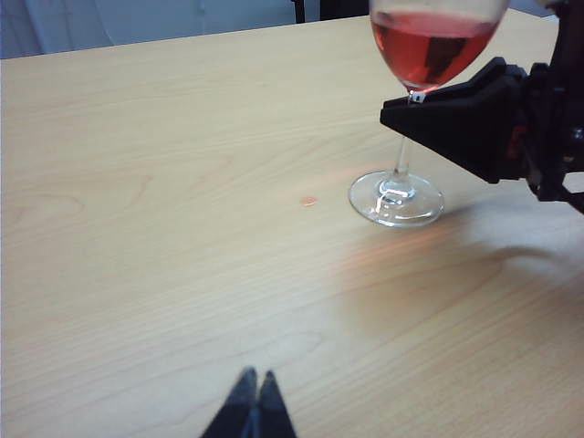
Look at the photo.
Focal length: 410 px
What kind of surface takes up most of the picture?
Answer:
A light wooden tabletop
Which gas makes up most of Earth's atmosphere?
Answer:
Nitrogen makes up most of Earth's atmosphere.
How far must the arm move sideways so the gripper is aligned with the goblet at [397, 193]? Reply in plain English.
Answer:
Should be 8.6 cm right.
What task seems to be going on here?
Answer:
Gripping a stemmed glass of red liquid
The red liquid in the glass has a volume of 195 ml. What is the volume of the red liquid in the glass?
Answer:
The red liquid has a volume of 195 ml.
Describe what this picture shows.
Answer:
A black robotic gripper is at the stem of a clear glass holding red liquid on a light wooden table.
